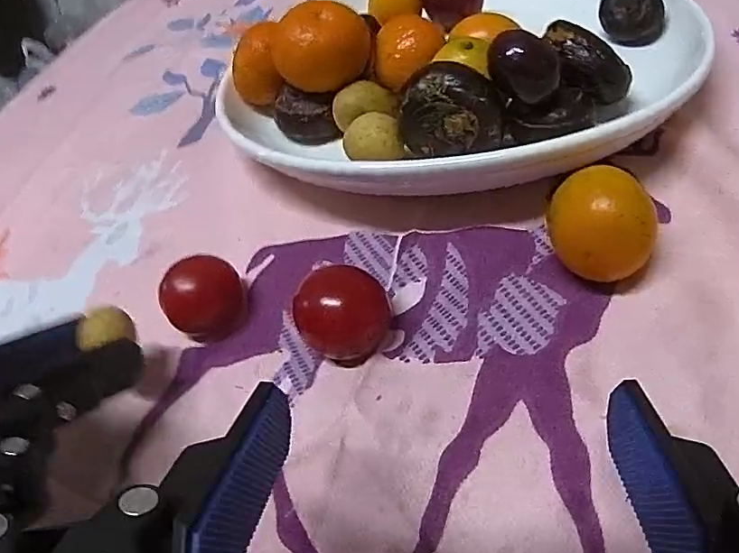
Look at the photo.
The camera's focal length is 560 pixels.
Q1. Which way should the wrist shift in the image, right or left, to go from hovering above the dark brown fruit located at (449, 103) to hovering above the dark round fruit located at (630, 13)?
A) left
B) right
A1. B) right

Q2. A caption banner slides in from one edge of the photo. From which edge, bottom or top, must it come to cover the dark brown fruit located at (449, 103) before the dark round fruit located at (630, 13)?
A) top
B) bottom
A2. B) bottom

Q3. Which side of the dark brown fruit located at (449, 103), right or left from the camera's view, can a gripper come in from sideways with no risk of bumping the yellow fruit located at (600, 213)?
A) left
B) right
A3. A) left

Q4. Would the yellow fruit located at (600, 213) take up more of the picture if it were relocated to the dark round fruit located at (630, 13)'s position?
A) yes
B) no
A4. B) no

Q5. Leaving out the nearer of the dark round fruit located at (630, 13) and the yellow fruit located at (600, 213) to the camera, is the yellow fruit located at (600, 213) the one left?
A) yes
B) no
A5. B) no

